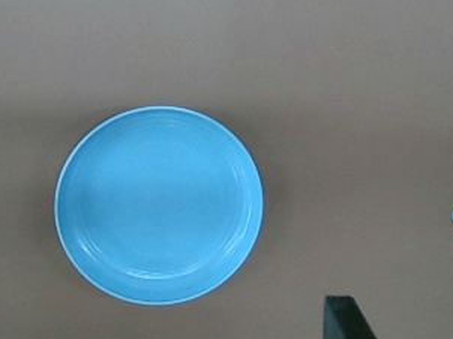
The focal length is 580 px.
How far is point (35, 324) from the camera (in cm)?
58.2
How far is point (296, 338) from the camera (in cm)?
61.3
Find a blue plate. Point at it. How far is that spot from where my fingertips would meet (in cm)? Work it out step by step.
Where the fingertips would meet: pixel (154, 308), depth: about 16.4 cm
Blue plate: pixel (158, 191), depth: about 56.9 cm
Forward = object depth - fingertip depth = 56.9 - 16.4 = 40.5 cm
Right of the fingertips: about -2.1 cm
Down from the fingertips: about 3.8 cm
Distance = sqrt(forward^2 + right^2 + down^2) = sqrt(40.5^2 + (-2.1)^2 + 3.8^2) = 40.7 cm
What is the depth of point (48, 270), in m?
0.576
